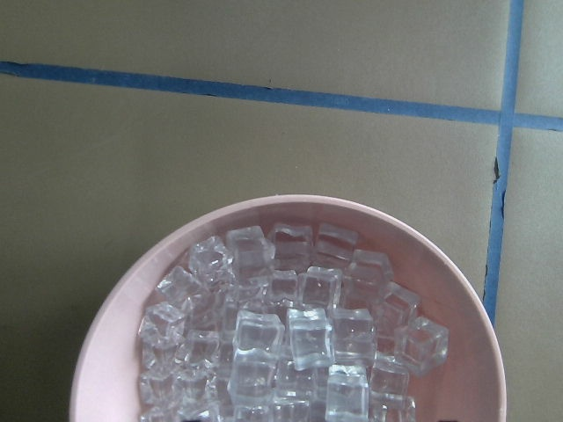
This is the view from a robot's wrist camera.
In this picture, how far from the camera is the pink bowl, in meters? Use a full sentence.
The pink bowl has a depth from the camera of 0.22 m.

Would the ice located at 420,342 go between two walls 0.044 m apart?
Yes.

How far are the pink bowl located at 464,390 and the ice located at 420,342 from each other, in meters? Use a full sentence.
A string stretched from the pink bowl located at 464,390 to the ice located at 420,342 would measure 0.03 m.

